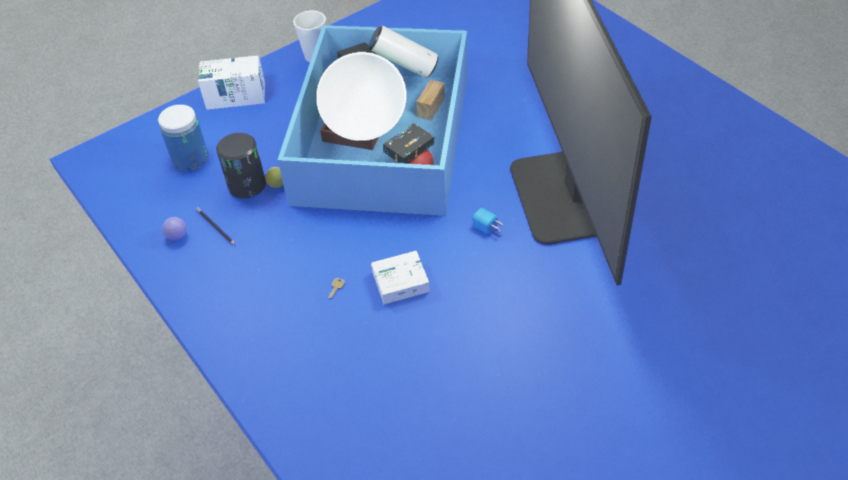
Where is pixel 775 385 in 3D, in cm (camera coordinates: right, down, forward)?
(54.6, 22.6, 142.5)

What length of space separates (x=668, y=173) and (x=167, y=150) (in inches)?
37.96

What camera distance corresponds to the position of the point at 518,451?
1.373 meters

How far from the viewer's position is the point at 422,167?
1.609 metres

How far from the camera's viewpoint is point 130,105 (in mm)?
3371

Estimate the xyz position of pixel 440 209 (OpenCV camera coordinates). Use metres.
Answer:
(0.030, -0.056, 1.683)

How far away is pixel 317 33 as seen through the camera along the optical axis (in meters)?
1.947

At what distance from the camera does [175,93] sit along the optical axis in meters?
3.404

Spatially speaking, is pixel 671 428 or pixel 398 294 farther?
pixel 398 294

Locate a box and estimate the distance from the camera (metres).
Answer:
(400, 277), 1.567 metres

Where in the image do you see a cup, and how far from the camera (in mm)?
(309, 30), 1934 mm

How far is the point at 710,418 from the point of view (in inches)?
54.85

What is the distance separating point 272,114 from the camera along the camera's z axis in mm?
1904

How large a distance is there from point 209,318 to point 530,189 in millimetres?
627

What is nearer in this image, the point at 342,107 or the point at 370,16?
the point at 342,107

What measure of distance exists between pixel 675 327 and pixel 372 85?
721 millimetres

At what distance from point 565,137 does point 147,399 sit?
150.4cm

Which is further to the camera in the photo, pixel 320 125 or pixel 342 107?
pixel 320 125

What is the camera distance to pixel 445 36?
6.129ft
